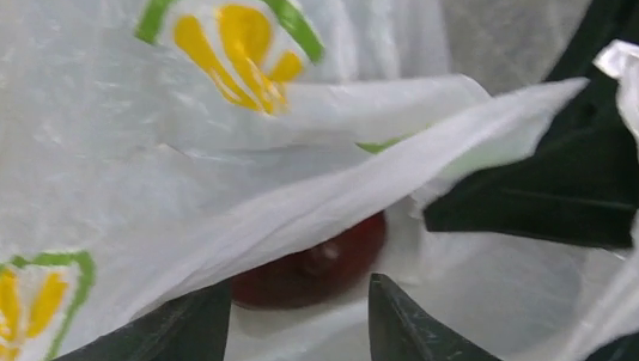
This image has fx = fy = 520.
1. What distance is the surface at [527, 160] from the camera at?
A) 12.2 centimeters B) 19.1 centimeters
B
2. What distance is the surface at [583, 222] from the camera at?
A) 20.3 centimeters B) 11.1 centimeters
A
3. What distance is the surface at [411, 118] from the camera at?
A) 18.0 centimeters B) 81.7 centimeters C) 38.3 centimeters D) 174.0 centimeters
A
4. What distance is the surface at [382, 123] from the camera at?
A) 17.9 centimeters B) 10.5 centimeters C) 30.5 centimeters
A
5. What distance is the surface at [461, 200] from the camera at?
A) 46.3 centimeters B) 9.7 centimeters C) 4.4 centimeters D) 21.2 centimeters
D
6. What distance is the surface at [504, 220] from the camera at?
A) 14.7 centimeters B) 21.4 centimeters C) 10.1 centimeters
B
